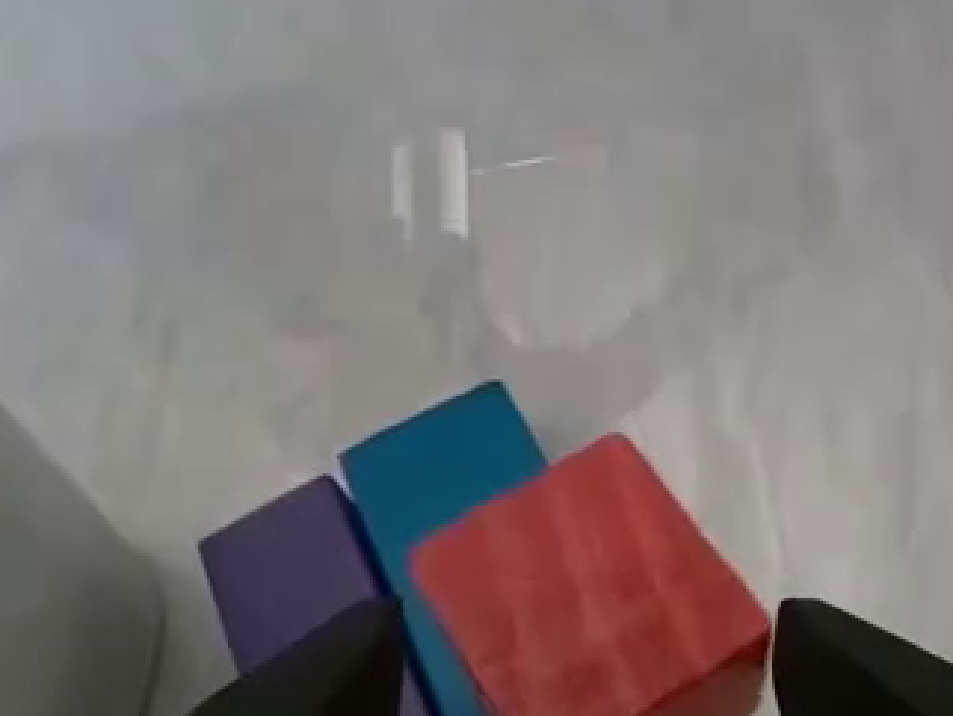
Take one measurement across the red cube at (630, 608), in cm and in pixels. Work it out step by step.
True size ≈ 3.0 cm
Edges: (484, 697), (717, 557)
Apparent size = sqrt((717 - 484)^2 + (697 - 557)^2) = 272 px
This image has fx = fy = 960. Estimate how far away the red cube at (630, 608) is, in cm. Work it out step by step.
Depth = focal length * true size / apparent size = 960 * 3.0 / 272 = 10.6 cm
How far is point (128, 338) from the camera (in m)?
0.20
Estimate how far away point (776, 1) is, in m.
0.20
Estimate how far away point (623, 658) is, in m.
0.10
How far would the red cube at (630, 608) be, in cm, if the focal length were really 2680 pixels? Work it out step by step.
Depth = focal length * true size / apparent size = 2680 * 3.0 / 272 = 29.6 cm
